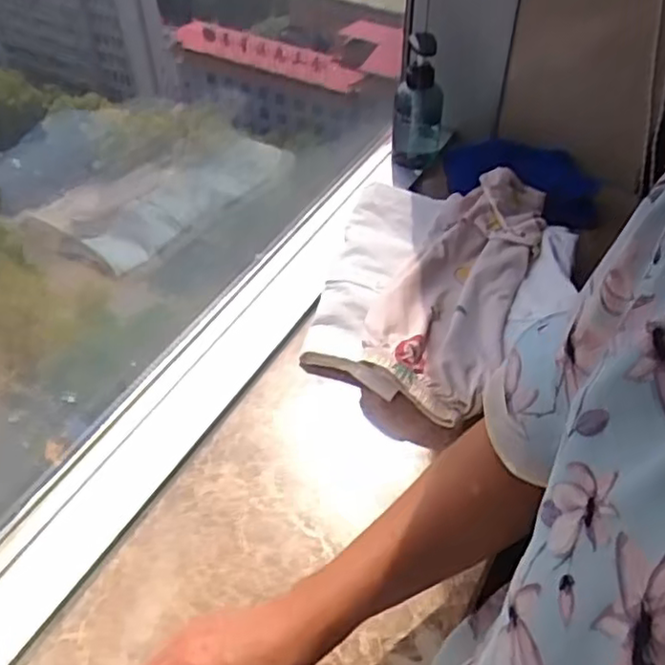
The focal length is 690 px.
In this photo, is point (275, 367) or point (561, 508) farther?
point (275, 367)

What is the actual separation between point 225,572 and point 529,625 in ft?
1.120

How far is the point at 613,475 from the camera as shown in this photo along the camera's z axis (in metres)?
0.279

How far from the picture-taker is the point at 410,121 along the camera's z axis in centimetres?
94.2

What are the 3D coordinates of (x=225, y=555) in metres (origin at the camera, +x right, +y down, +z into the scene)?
(-0.092, 0.191, 0.591)

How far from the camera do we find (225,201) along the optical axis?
879 millimetres

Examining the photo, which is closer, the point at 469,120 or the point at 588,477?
the point at 588,477

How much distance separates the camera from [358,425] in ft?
2.262

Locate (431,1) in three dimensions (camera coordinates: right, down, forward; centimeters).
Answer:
(12.9, -43.2, 90.4)

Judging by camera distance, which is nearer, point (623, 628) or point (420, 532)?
point (623, 628)

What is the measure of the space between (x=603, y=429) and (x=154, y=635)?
41.7cm

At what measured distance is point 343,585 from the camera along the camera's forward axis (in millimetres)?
442

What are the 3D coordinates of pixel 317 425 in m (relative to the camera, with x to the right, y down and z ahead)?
(-0.015, 0.093, 0.689)

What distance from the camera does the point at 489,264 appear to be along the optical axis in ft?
2.562

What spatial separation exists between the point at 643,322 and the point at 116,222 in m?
0.677

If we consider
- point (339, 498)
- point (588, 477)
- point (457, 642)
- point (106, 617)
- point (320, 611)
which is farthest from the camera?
point (339, 498)

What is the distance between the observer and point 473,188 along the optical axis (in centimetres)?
87.9

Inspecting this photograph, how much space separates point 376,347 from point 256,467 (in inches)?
6.43

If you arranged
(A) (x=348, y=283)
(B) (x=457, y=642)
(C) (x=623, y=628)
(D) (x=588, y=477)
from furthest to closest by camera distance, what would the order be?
(A) (x=348, y=283) → (B) (x=457, y=642) → (D) (x=588, y=477) → (C) (x=623, y=628)

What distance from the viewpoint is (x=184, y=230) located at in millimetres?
852

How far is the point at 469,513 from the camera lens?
1.514ft

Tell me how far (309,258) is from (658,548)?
62.7 cm

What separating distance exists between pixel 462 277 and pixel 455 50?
0.323m
